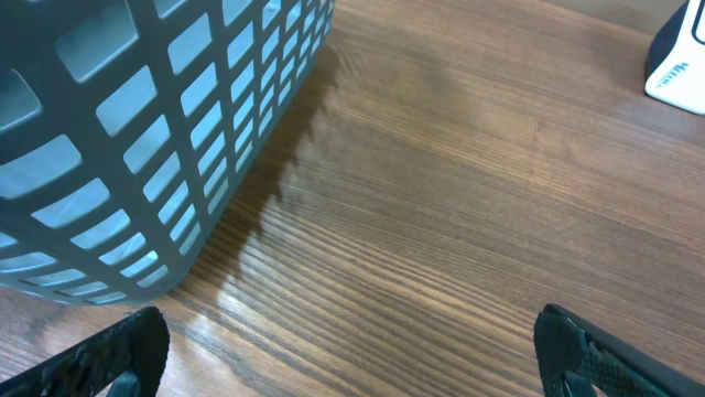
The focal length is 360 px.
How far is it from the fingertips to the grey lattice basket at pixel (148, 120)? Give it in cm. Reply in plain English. Straight-line range from the fingertips to the grey lattice basket at pixel (148, 120): 10.4 centimetres.
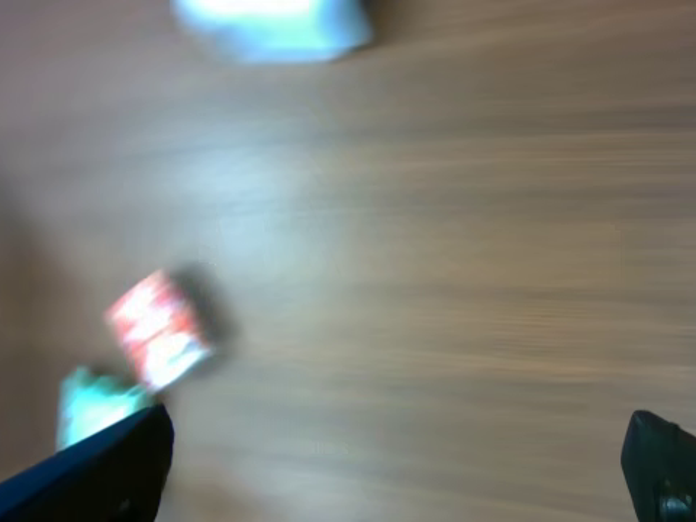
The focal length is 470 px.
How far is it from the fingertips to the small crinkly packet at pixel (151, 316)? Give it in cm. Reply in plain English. Straight-line range from the fingertips to the small crinkly packet at pixel (151, 316): 30.0 centimetres.
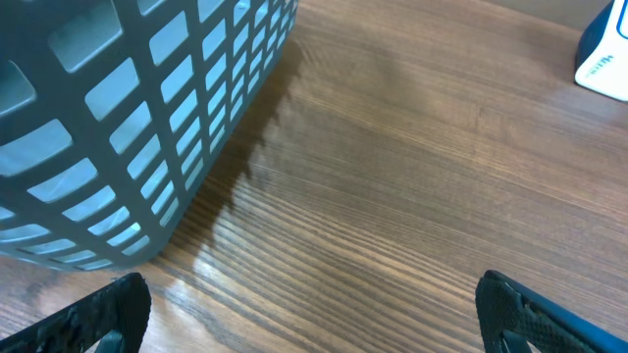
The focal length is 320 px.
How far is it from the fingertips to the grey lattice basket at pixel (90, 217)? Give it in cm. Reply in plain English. Straight-line range from the fingertips to the grey lattice basket at pixel (90, 217): 11.5 centimetres.
